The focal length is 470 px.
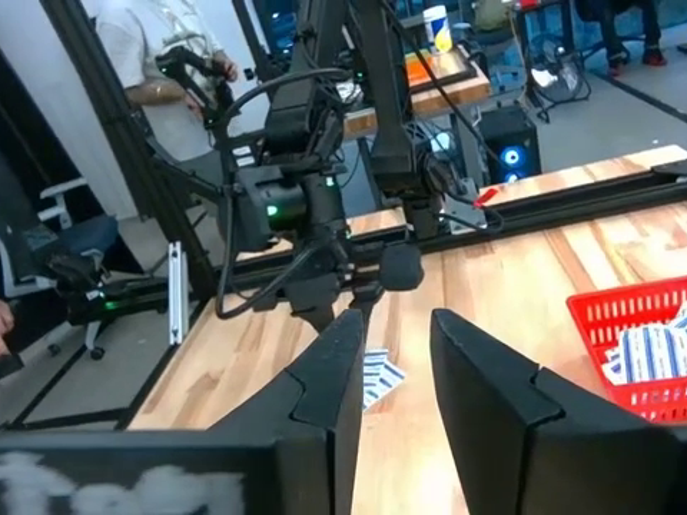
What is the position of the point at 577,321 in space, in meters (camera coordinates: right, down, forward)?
(0.200, 0.054, 0.390)

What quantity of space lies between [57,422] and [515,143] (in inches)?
98.56

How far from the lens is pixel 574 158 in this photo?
2862 millimetres

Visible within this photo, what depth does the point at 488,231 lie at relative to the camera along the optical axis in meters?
0.64

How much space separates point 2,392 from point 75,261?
236.4 cm

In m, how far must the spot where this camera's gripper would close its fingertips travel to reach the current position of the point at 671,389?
0.31

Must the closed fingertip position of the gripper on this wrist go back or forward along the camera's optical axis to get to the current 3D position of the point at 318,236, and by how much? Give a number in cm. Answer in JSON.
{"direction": "forward", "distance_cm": 35.0}

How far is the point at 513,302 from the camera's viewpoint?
520 mm

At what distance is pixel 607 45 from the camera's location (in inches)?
161.01

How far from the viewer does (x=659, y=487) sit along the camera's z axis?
0.04 meters

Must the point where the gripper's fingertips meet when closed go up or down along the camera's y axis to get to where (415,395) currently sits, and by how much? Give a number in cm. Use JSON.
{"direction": "down", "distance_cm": 11.5}

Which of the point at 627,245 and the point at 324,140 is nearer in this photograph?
the point at 324,140

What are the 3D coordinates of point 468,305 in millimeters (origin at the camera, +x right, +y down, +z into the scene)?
(147, 56, 543)

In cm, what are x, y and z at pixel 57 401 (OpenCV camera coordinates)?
(-138.5, 69.9, 230.8)

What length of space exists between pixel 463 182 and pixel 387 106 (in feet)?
0.85

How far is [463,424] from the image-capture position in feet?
0.27

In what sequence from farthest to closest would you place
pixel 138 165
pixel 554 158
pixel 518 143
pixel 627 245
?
pixel 554 158 → pixel 518 143 → pixel 138 165 → pixel 627 245

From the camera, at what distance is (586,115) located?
3.47m

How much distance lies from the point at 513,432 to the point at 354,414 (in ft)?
0.10

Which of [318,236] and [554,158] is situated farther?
[554,158]

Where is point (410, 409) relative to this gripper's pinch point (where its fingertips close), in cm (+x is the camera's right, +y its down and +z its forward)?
(4.8, 12.5, 32.8)

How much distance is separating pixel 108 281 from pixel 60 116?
295.2 centimetres

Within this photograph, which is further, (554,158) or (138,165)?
(554,158)

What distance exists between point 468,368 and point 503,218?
61.9 centimetres

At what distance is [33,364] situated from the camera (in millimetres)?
2724

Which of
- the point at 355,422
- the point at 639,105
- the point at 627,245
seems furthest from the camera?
the point at 639,105

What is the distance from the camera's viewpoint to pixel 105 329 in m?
2.84
